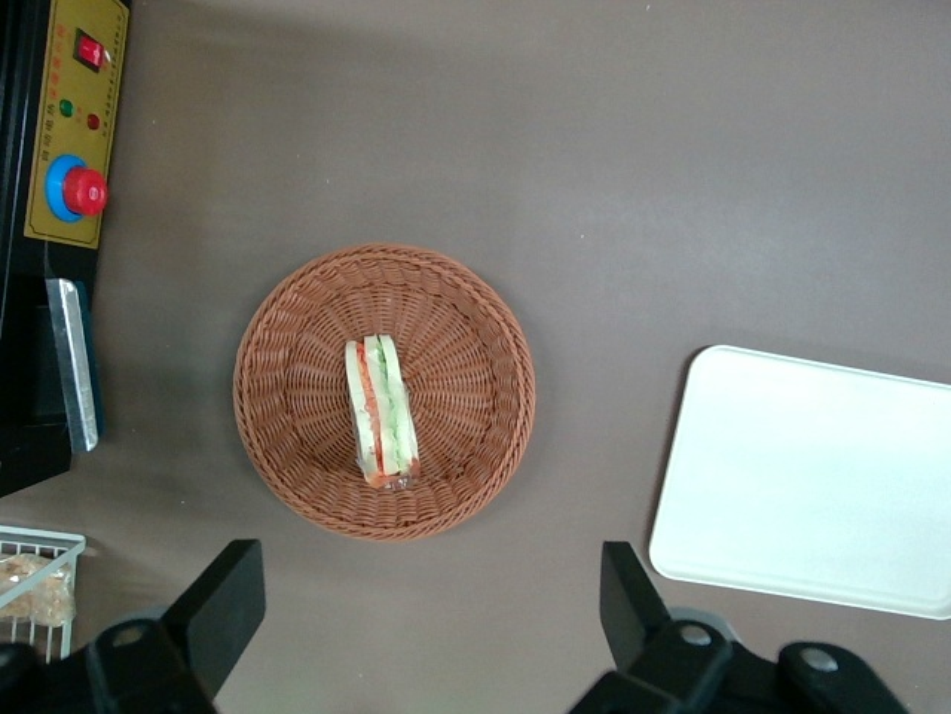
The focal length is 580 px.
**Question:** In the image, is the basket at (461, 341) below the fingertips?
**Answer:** no

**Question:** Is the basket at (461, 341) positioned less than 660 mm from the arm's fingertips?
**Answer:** yes

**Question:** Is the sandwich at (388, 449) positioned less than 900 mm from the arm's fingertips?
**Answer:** yes

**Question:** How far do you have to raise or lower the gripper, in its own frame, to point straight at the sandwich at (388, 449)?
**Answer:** down: 82 mm

